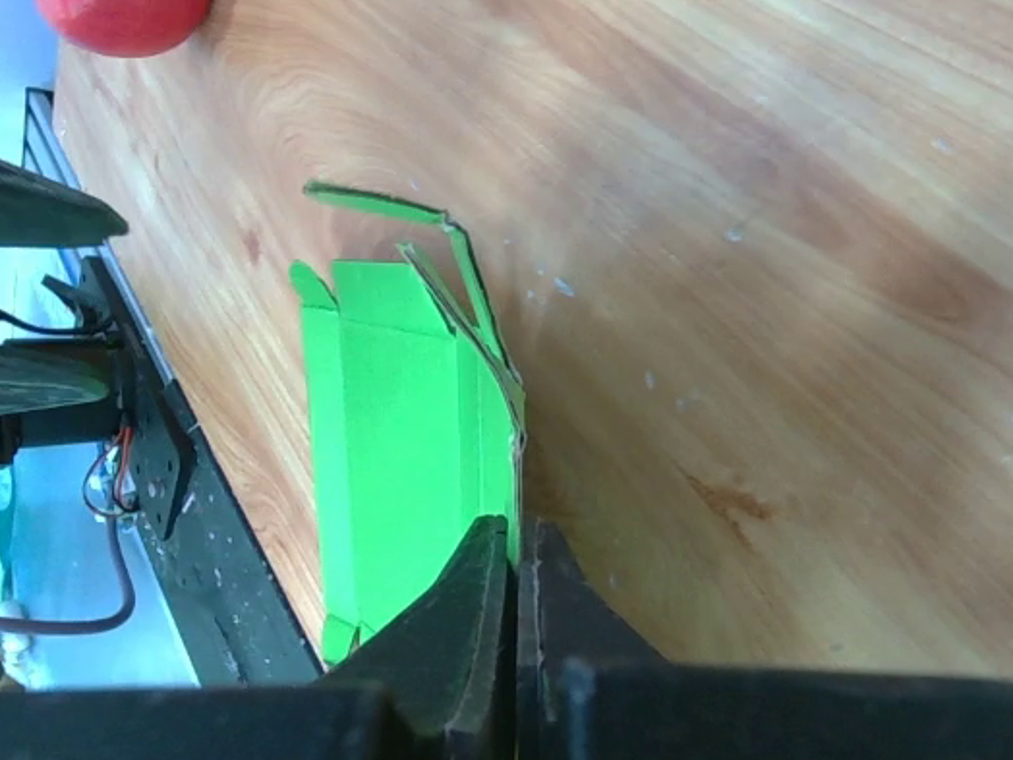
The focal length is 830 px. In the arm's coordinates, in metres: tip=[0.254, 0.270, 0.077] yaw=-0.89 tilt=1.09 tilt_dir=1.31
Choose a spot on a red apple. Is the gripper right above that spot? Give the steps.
Red apple: pixel (124, 18)
Going straight down, the gripper lands at: (705, 499)
Gap right in the picture ≈ -0.264 m
Gap up in the picture ≈ 0.182 m
Picture right, in the arm's axes = (cos(yaw), sin(yaw)) = (cos(-0.89), sin(-0.89)) = (0.629, -0.777)
Picture up, in the arm's axes = (-sin(yaw), cos(yaw)) = (0.777, 0.629)
Move = gap right · picture right + gap up · picture up = -0.264 · (0.629, -0.777) + 0.182 · (0.777, 0.629) = (-0.025, 0.320) m
Target = tip + move = (0.254, 0.270) + (-0.025, 0.320) = (0.229, 0.590) m
Length of the move = √((-0.025)² + 0.320²) = 0.321 m
Lined up (within 0.02 m)? 0.321 ≥ 0.02, so no
